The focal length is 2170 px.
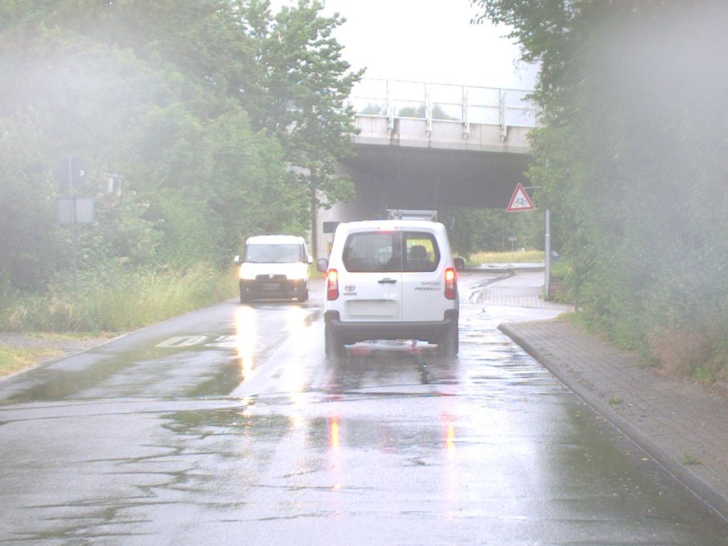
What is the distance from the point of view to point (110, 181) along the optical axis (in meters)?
45.8

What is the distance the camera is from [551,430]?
191ft

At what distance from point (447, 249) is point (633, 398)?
359 inches

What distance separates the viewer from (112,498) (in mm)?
13227

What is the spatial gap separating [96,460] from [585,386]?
322 inches

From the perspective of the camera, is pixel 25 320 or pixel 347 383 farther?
pixel 25 320

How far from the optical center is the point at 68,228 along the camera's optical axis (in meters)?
39.9

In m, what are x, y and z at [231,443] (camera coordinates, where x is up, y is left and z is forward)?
(-1.30, 1.02, 16.76)

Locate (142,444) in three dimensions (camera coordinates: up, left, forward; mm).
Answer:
(-1311, 1701, 16799)

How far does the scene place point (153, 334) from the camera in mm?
37664

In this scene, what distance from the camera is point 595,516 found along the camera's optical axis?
12080 millimetres

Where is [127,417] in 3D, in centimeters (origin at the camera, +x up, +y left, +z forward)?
(-128, 211, 1959)

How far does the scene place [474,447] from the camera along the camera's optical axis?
28.1 metres

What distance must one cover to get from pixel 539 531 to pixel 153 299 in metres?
29.9

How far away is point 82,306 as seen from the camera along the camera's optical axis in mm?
37861

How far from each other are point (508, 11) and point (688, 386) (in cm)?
429

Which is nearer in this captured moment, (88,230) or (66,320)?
(66,320)

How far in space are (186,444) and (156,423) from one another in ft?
6.58

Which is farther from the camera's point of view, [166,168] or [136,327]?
[166,168]

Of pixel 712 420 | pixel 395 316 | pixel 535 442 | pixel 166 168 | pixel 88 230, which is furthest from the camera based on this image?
pixel 535 442

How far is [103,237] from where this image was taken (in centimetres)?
4508

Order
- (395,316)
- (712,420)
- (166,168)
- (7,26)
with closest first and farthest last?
1. (712,420)
2. (395,316)
3. (7,26)
4. (166,168)

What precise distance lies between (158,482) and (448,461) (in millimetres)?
14137
